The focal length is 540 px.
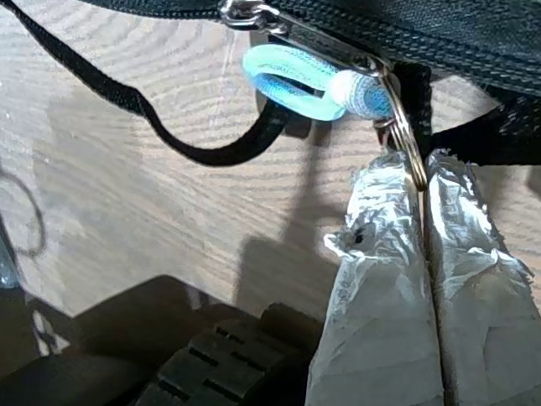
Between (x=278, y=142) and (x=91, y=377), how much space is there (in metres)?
0.25

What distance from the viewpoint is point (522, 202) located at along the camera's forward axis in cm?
24.8

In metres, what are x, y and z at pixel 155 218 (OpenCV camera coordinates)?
(-0.083, 0.012, 0.427)

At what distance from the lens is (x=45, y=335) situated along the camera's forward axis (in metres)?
0.63

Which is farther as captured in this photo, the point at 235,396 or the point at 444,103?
the point at 235,396

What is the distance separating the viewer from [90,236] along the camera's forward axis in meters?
0.49

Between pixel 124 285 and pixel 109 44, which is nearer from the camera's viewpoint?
pixel 109 44

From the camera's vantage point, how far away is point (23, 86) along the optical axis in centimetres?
45.4

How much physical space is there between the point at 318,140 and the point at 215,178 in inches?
3.56

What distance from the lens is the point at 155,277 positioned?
46.2 cm

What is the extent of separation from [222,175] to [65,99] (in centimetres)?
14.4

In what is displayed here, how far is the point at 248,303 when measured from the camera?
1.331 feet

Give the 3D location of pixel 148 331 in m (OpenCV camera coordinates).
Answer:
(-0.104, 0.114, 0.505)

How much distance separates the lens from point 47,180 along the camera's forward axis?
49.3 cm

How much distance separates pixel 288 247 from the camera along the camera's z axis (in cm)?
35.7

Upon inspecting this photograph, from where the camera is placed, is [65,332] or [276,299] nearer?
[276,299]

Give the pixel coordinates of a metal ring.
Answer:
(405,143)

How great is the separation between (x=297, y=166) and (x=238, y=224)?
0.240 ft
